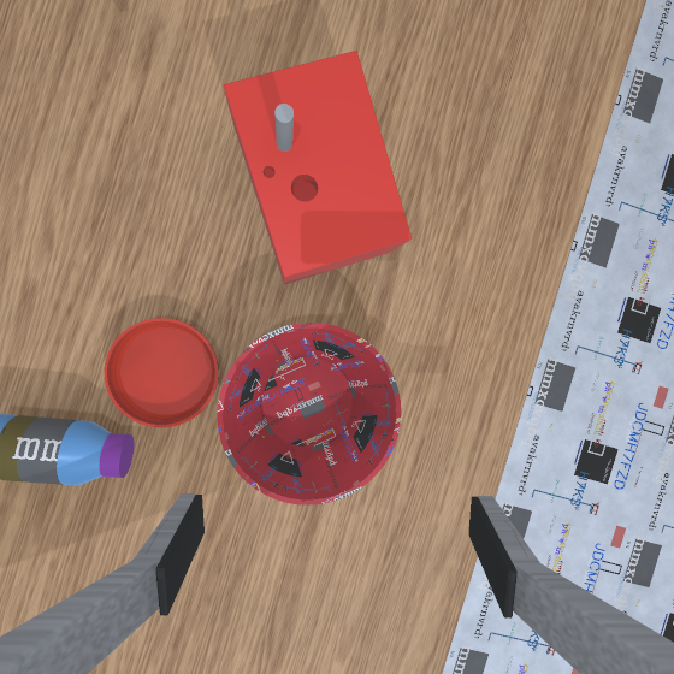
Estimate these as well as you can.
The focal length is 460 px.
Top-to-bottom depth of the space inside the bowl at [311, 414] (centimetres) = 4.7
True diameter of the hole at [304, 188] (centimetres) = 1.7
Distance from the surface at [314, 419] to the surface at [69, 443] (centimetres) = 17.0
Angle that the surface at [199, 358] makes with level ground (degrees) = 0
